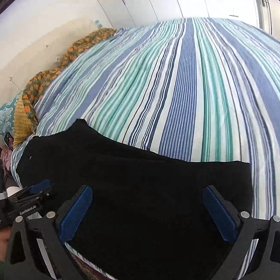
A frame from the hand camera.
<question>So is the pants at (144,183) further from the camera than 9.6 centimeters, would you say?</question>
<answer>yes</answer>
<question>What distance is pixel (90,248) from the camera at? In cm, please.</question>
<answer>12.3 centimeters</answer>
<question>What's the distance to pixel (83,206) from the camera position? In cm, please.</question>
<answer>8.9 centimeters</answer>
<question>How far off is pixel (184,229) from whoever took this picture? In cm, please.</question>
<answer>11.1 centimeters</answer>
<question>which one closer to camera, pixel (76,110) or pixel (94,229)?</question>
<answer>pixel (94,229)</answer>
